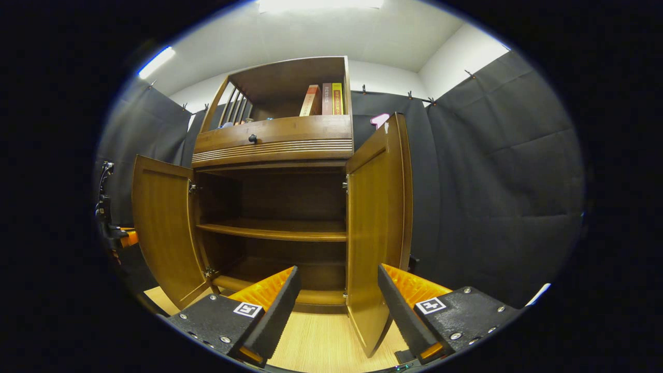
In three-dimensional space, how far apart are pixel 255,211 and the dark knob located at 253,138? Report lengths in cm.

Somewhere around 51.1 centimetres.

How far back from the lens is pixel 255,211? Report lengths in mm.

It's roughly 817 millimetres from the lens.

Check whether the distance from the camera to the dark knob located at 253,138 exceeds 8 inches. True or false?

True.

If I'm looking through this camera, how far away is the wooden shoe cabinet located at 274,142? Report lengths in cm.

I'd estimate 46.4 centimetres.

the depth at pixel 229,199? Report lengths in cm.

It's about 72.8 centimetres away.

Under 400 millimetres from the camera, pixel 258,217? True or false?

False.

